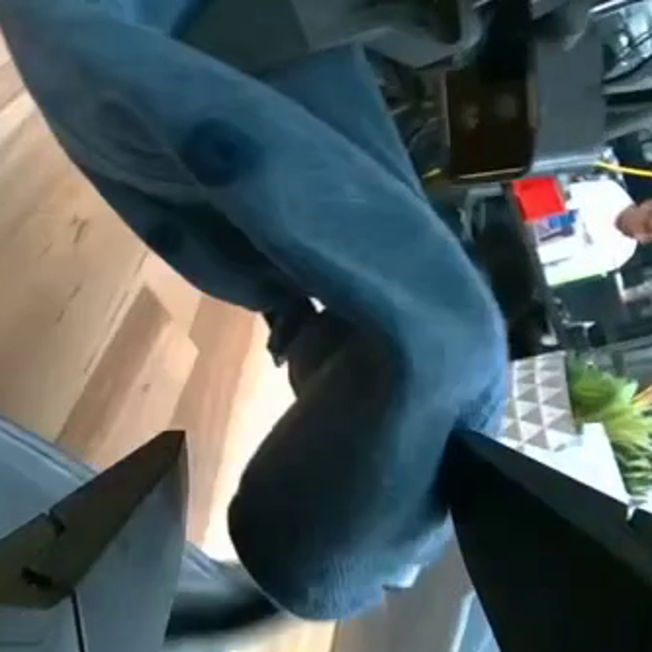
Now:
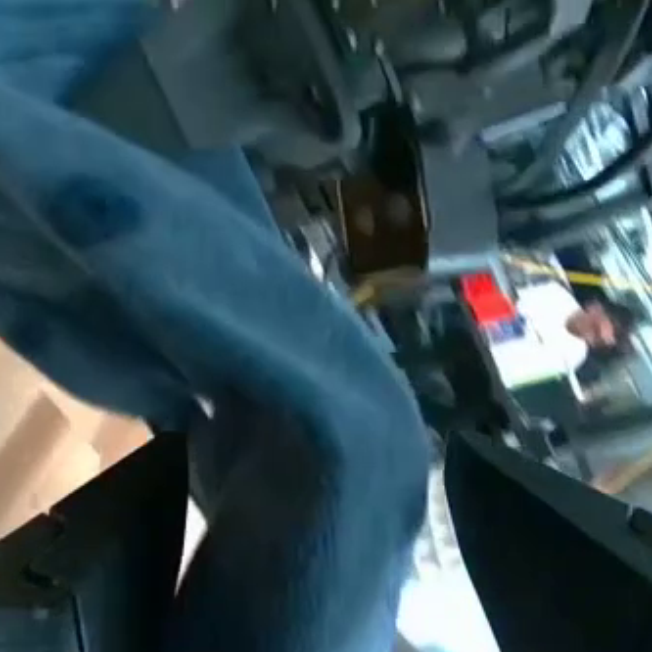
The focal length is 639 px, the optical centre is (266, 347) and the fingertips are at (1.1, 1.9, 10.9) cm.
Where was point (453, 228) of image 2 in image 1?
[561, 127]
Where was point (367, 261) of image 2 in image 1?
[468, 160]
